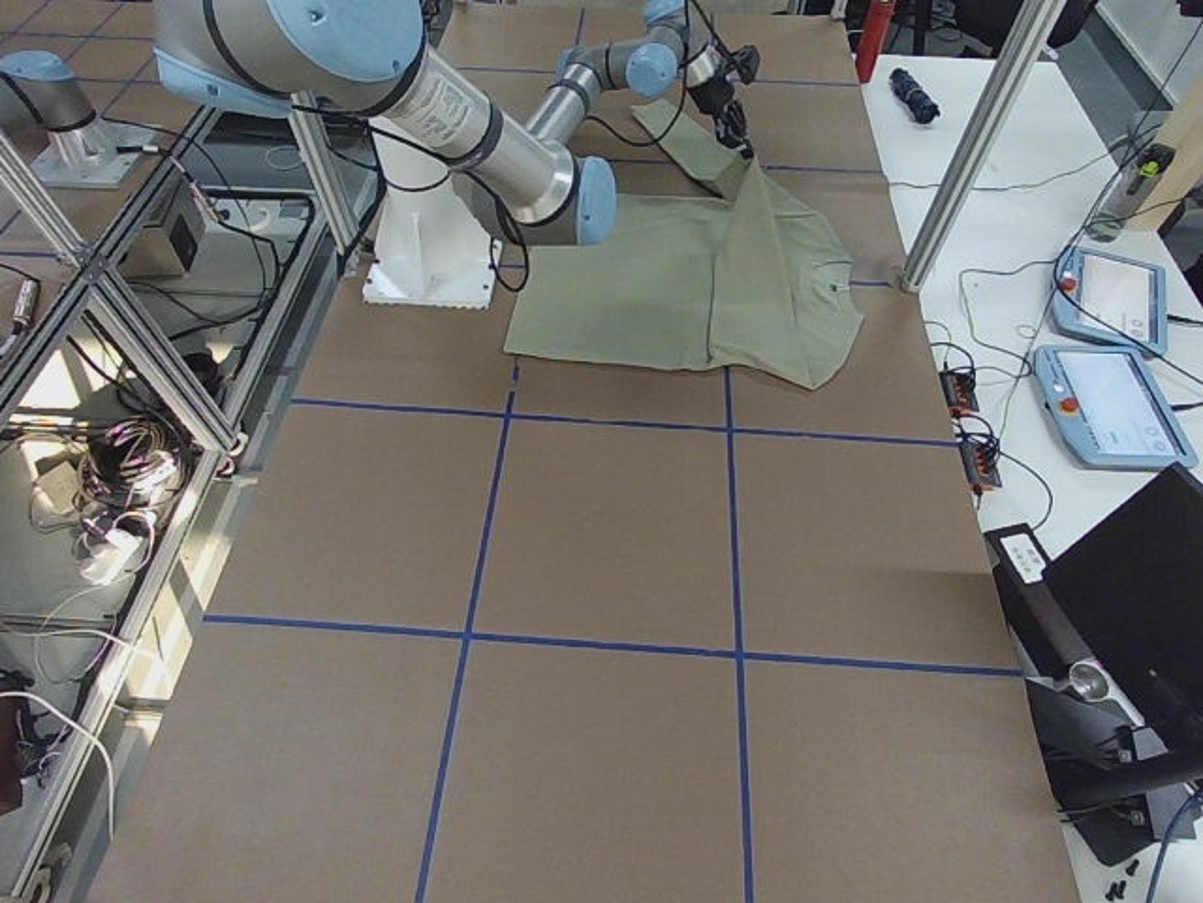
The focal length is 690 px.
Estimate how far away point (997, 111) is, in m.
1.10
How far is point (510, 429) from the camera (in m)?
1.24
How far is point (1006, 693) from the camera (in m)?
0.97
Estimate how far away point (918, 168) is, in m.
1.87
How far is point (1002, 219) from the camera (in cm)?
175.4
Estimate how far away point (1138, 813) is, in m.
0.95
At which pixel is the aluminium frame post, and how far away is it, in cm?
(991, 130), 113.2 cm
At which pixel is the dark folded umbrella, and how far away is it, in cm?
(923, 110), 196.2 cm
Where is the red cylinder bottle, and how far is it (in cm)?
(874, 31), 199.0 cm
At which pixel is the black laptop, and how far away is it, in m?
(1109, 633), 0.922 m
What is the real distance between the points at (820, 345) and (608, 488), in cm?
52.6
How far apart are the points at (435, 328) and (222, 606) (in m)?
0.63
